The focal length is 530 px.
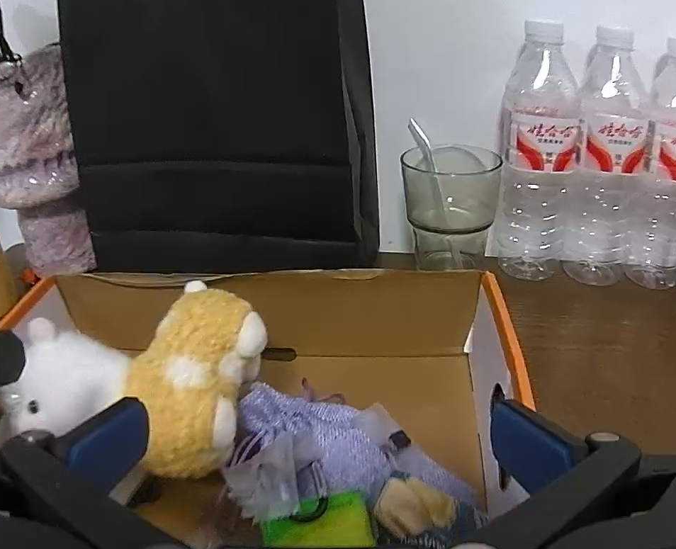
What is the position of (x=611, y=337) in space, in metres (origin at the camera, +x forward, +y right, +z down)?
(0.377, 0.218, 0.050)

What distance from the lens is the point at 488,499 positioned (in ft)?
0.841

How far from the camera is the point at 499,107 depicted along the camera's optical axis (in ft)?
1.437

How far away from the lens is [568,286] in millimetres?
443

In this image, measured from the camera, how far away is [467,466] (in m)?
0.285

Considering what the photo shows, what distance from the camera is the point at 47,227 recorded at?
18.83 inches

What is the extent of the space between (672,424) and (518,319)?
0.155 metres

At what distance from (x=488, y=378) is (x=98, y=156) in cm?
35.9

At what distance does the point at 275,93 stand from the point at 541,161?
21.4 cm

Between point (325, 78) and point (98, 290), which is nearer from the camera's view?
point (325, 78)

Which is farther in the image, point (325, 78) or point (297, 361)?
point (297, 361)

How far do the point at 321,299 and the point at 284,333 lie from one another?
4.1cm

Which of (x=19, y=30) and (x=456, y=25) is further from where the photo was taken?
(x=19, y=30)

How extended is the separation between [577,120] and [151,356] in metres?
0.353

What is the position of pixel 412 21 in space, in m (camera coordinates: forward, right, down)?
(0.416, 0.065, -0.218)

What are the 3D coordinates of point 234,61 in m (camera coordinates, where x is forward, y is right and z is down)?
(0.354, -0.074, -0.153)

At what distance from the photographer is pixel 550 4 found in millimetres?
379

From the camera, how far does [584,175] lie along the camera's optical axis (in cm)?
39.7

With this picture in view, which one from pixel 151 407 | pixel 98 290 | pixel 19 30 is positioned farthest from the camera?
pixel 19 30

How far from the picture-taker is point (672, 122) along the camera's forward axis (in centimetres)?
35.5

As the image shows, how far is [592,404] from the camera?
318mm

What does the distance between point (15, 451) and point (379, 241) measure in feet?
1.488

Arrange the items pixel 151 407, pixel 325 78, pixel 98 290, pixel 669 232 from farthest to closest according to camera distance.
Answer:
pixel 669 232, pixel 98 290, pixel 325 78, pixel 151 407
